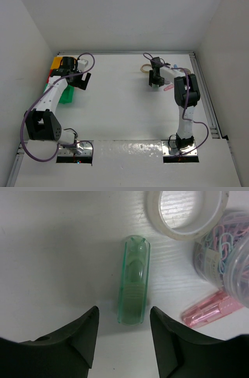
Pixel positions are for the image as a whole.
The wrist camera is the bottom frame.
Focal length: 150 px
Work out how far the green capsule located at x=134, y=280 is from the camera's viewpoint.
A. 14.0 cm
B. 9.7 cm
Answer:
A
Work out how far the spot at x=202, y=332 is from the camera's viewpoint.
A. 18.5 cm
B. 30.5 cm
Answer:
A
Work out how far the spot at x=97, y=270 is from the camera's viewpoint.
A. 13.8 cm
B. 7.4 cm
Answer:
A
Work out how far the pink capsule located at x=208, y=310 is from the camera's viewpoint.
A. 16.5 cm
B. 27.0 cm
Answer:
A
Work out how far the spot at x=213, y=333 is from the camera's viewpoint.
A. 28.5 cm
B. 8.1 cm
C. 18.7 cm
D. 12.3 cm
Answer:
C
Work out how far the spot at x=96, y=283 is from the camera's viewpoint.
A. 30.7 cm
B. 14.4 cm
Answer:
B
